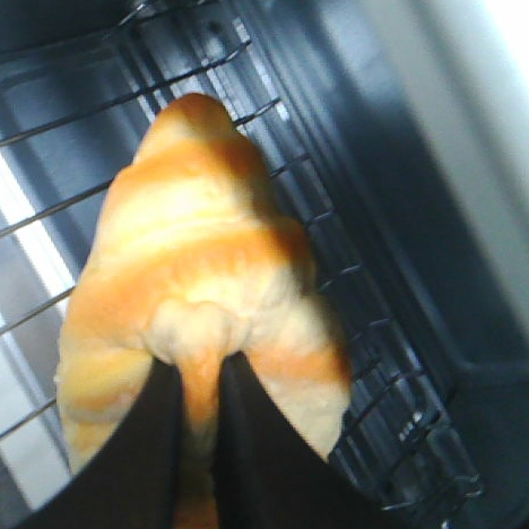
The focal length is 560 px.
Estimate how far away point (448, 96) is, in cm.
6.4
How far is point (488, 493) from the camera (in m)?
0.232
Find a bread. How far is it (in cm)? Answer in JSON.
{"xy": [197, 275], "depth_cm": 12.0}
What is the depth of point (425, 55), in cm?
6.4
